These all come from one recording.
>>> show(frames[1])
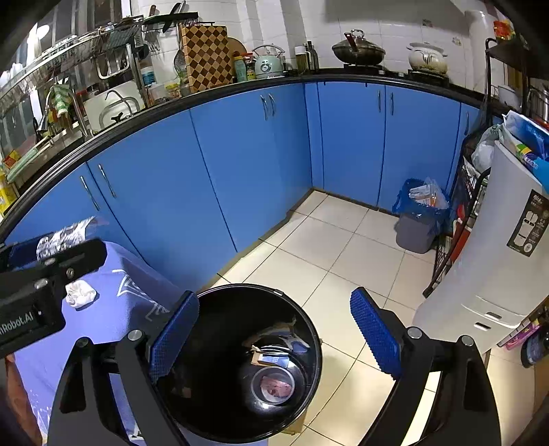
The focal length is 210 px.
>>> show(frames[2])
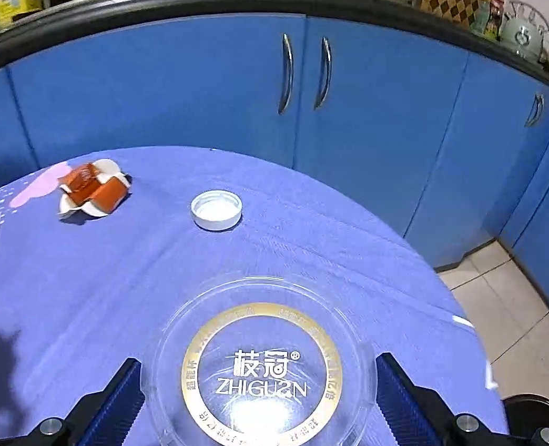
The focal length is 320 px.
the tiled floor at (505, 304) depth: 944 millimetres
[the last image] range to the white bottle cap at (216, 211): 249 millimetres
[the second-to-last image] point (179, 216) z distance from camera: 686 millimetres
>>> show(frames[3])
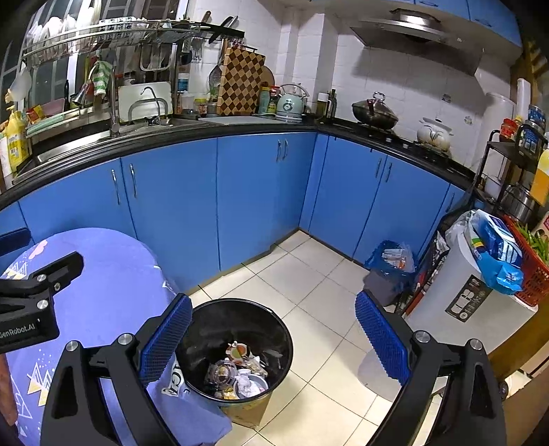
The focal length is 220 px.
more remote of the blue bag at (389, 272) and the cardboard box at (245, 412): the blue bag
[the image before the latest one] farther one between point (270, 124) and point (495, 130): point (495, 130)
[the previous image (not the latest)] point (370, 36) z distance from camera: 406 millimetres
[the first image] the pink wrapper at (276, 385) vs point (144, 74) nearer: the pink wrapper at (276, 385)
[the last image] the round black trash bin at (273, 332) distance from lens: 401 millimetres
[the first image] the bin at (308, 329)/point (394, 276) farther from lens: point (394, 276)
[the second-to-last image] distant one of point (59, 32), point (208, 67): point (208, 67)
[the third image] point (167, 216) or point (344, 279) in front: point (167, 216)
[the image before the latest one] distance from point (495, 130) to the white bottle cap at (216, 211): 754 millimetres
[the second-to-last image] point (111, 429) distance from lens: 71 millimetres
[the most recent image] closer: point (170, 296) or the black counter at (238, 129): point (170, 296)
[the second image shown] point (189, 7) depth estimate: 297 millimetres
